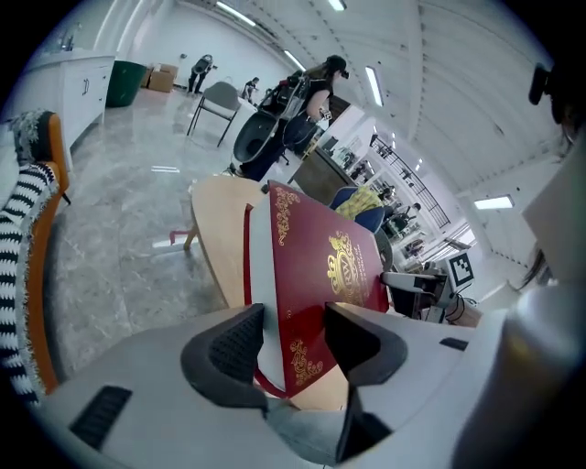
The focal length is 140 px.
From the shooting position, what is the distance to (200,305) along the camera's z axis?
607 mm

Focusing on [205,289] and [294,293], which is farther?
[205,289]

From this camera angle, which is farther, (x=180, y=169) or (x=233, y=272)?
(x=180, y=169)

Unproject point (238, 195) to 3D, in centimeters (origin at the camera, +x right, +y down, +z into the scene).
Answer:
(-22.3, -17.3, 53.9)

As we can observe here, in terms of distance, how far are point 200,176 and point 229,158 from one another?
598 mm

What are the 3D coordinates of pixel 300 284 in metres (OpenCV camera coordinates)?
(0.006, 0.035, 0.100)

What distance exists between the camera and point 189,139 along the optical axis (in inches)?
48.54

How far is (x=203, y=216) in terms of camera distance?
15.03 inches

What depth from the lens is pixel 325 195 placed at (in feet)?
5.830

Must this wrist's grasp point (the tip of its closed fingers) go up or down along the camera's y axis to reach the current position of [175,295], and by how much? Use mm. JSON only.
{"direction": "down", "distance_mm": 240}

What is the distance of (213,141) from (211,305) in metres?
1.997

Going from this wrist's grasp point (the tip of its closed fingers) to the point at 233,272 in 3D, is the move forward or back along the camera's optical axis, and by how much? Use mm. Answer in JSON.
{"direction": "forward", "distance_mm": 241}

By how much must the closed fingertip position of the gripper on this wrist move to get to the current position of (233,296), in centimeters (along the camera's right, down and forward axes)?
(-15.3, 9.3, 20.4)

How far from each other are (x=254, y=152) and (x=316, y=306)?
1.225 metres

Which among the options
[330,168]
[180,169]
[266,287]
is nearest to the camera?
[266,287]

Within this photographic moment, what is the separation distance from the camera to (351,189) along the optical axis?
1030mm

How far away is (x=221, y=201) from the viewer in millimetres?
463

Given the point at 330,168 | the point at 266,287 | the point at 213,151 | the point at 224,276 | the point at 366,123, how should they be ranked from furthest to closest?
the point at 366,123 → the point at 330,168 → the point at 213,151 → the point at 224,276 → the point at 266,287

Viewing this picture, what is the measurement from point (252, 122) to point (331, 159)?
1136 millimetres

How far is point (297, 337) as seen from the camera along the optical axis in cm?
8.5

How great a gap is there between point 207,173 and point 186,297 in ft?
3.658

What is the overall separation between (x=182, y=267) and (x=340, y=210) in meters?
1.137

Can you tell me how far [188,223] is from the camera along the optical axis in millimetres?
783

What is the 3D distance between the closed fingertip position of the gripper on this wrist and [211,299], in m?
0.768

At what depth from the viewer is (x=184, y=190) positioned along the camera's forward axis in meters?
0.886

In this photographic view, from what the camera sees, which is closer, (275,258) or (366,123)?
(275,258)

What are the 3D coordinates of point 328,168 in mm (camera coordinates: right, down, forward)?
(480, -927, 1707)
